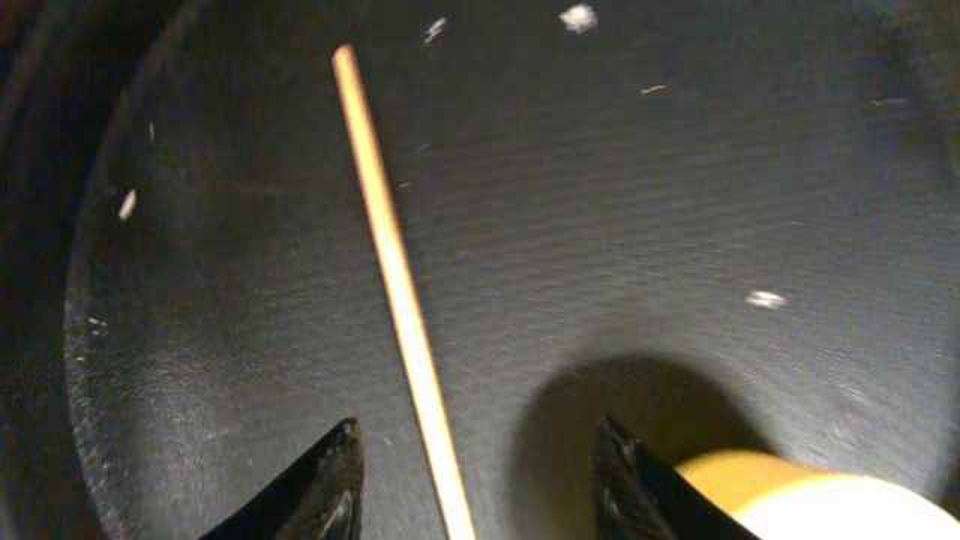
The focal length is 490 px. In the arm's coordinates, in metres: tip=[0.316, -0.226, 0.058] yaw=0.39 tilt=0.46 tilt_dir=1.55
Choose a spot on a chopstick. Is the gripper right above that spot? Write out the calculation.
Chopstick: at (393, 285)
Going straight down, the gripper lands at: (440, 368)
Gap right in the image ≈ -0.015 m
Gap up in the image ≈ 0.027 m
Image right, in the arm's axes = (cos(yaw), sin(yaw)) = (cos(0.39), sin(0.39)) = (0.925, 0.380)
Image up, in the arm's axes = (-sin(yaw), cos(yaw)) = (-0.380, 0.925)
Move = gap right · image right + gap up · image up = -0.015 · (0.925, 0.380) + 0.027 · (-0.380, 0.925) = (-0.024, 0.019) m
Goal = tip + move = (0.316, -0.226) + (-0.024, 0.019) = (0.292, -0.207) m
Length of the move = √((-0.024)² + 0.019²) = 0.031 m
Lined up (within 0.02 m)? 0.031 ≥ 0.02, so no
